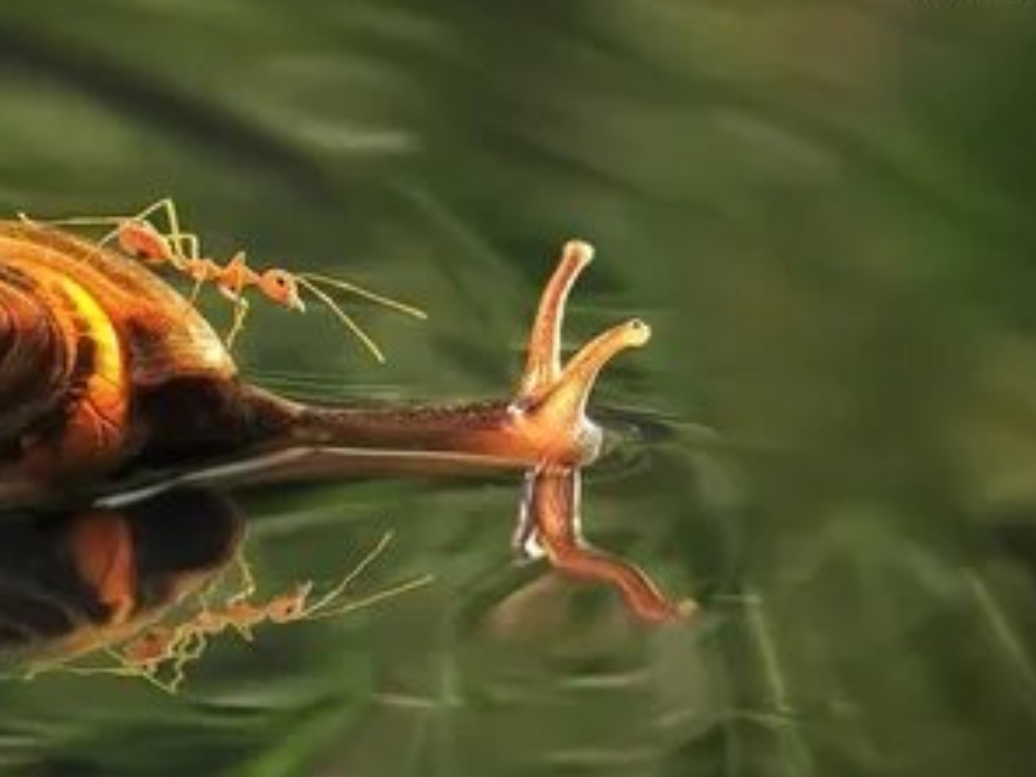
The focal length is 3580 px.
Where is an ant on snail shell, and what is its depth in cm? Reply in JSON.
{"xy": [229, 271], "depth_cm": 10.9}
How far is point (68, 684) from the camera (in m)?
0.101
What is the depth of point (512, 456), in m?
0.107
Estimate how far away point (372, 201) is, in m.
0.110
